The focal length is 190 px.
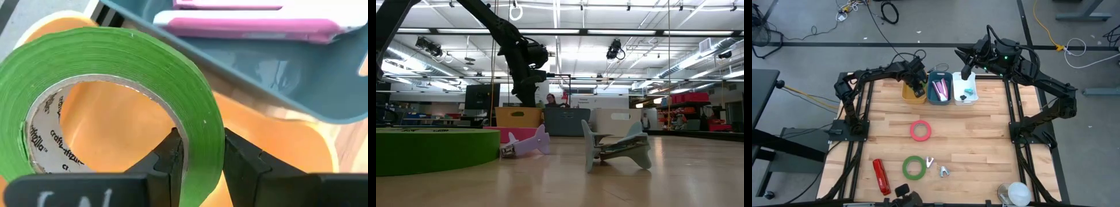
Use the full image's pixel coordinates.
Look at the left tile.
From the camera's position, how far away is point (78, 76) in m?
0.08

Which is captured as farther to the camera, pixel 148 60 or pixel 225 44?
pixel 225 44

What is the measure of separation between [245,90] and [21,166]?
0.17 meters

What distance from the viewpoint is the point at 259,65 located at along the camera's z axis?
18.1 centimetres

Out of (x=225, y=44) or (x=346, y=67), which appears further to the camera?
(x=225, y=44)

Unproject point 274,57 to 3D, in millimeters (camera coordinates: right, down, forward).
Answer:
(88, -47, 182)

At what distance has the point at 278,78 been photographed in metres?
0.18

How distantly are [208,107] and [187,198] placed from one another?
0.05 metres

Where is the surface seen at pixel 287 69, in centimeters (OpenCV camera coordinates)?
(10.0, -3.5, 18.2)

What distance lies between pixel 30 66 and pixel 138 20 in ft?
0.19

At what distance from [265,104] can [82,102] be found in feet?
0.57

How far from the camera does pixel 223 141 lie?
0.09 meters

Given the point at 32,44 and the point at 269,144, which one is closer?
the point at 32,44

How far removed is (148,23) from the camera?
0.352 ft

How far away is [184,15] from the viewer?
157mm

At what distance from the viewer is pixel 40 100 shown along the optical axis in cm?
8.6

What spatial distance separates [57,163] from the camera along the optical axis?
11.0 centimetres
